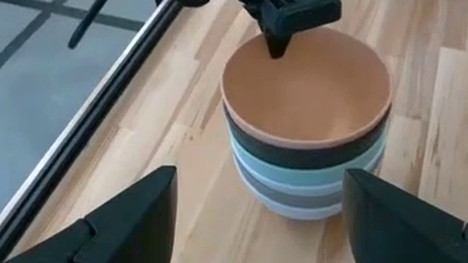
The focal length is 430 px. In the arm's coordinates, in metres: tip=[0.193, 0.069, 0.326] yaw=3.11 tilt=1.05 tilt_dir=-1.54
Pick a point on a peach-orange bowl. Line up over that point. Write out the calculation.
Peach-orange bowl: pixel (306, 90)
Spot straight below the gripper: below the picture
Error right in the picture ≈ 0.037 m
Error up in the picture ≈ 0.216 m
Picture right, in the arm's axes = (cos(yaw), sin(yaw)) = (cos(3.11), sin(3.11)) = (-1.000, 0.032)
Picture up, in the arm's axes = (-sin(yaw), cos(yaw)) = (-0.032, -1.000)
Move = error right · picture right + error up · picture up = 0.037 · (-1.000, 0.032) + 0.216 · (-0.032, -1.000) = (-0.044, -0.215) m
Goal = tip + move = (0.193, 0.069) + (-0.044, -0.215) = (0.149, -0.146) m
Length of the move = √((-0.044)² + (-0.215)²) = 0.219 m
Lined up to begin with (within 0.02 m)? 0.219 ≥ 0.02, so no
